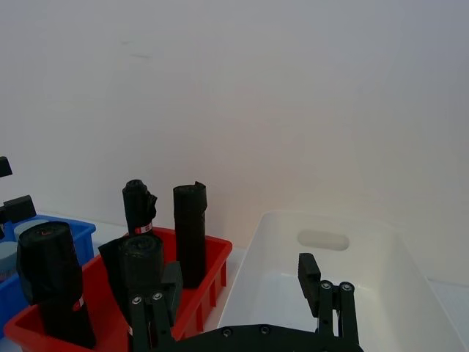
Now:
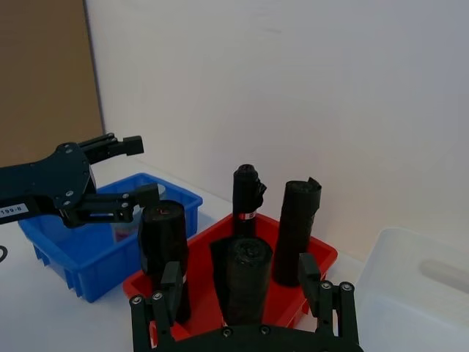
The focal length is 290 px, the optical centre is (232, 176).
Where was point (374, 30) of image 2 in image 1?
[225, 52]
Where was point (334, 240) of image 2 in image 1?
[231, 239]
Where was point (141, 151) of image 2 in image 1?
[10, 172]
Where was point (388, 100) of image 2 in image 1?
[247, 107]
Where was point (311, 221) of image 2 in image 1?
[202, 219]
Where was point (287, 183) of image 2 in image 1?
[174, 189]
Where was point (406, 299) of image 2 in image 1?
[293, 270]
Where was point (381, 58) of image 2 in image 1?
[235, 74]
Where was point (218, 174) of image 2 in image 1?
[110, 200]
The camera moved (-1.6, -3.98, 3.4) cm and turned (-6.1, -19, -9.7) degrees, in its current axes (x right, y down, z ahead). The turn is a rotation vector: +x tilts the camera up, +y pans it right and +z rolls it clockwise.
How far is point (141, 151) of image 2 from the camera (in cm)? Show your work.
In image 1: (10, 172)
Lens distortion: small
Corrected for the turn = (10, 172) rotated by (6.1, 19, 9.7) degrees = (139, 120)
Shift in y = 120 - 151 = -31 px
Pixels from centre = 120 - 176 = -56 px
Depth = (focal length × move down - pixels from centre × move ahead) / shift = (290 × (-3.98) - (-56) × 3.4) / (-31) = (-1154.2 - (-190.4)) / (-31) = -963.8 / (-31) = 31.1 cm
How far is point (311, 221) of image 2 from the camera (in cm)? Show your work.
In image 1: (202, 219)
Lens distortion: small
Corrected for the turn = (202, 219) rotated by (6.1, 19, 9.7) degrees = (295, 191)
Shift in y = 191 - 221 = -30 px
Pixels from centre = 191 - 176 = 15 px
Depth = (focal length × move down - pixels from centre × move ahead) / shift = (290 × (-3.98) - 15 × 3.4) / (-30) = (-1154.2 - 51) / (-30) = -1205.2 / (-30) = 40.2 cm
